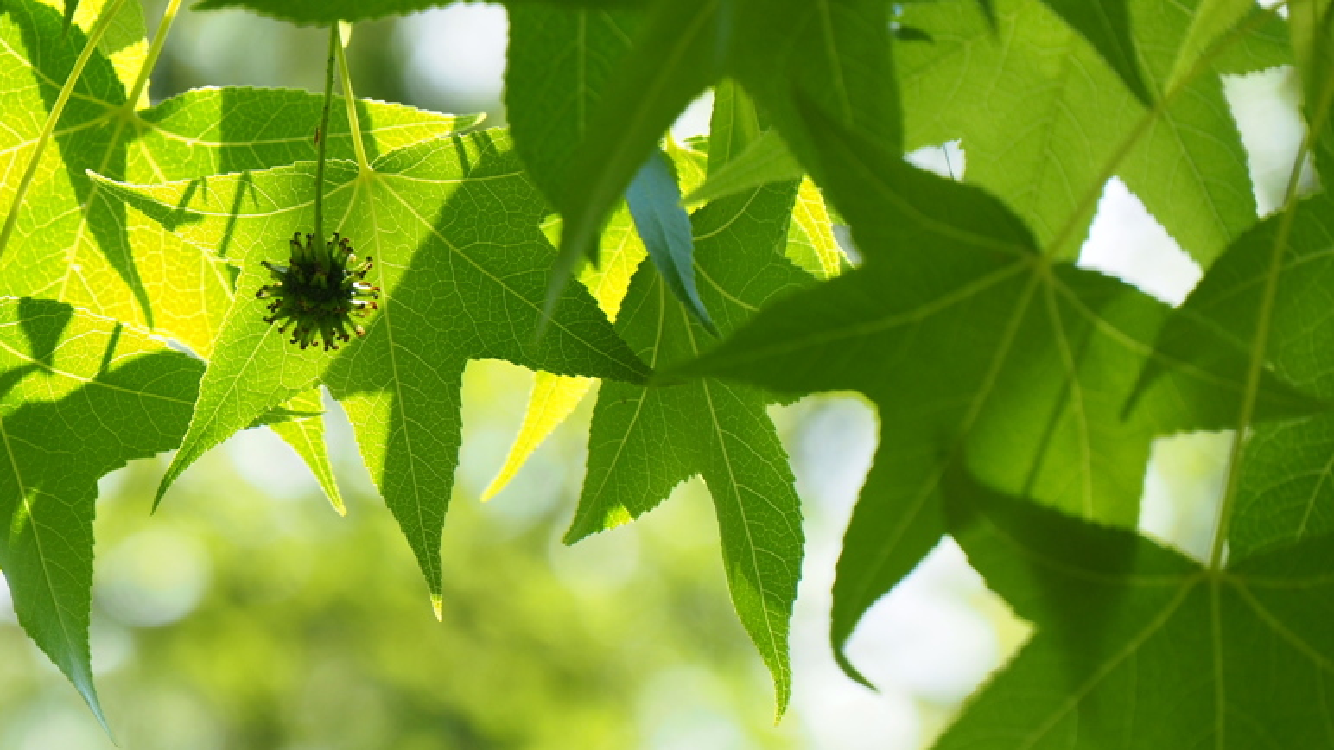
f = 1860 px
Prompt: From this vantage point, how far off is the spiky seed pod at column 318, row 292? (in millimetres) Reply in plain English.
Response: Measured from the camera, the spiky seed pod at column 318, row 292 is 408 millimetres away.

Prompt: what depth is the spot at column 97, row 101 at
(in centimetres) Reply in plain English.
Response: Measured from the camera, the spot at column 97, row 101 is 43.9 centimetres away.

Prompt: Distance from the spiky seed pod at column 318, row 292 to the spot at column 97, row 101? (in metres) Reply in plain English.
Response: distance from the spot at column 97, row 101 to the spiky seed pod at column 318, row 292 is roughly 0.080 metres

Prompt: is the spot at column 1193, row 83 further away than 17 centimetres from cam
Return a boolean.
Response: true

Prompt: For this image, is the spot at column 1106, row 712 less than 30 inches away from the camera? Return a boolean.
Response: true

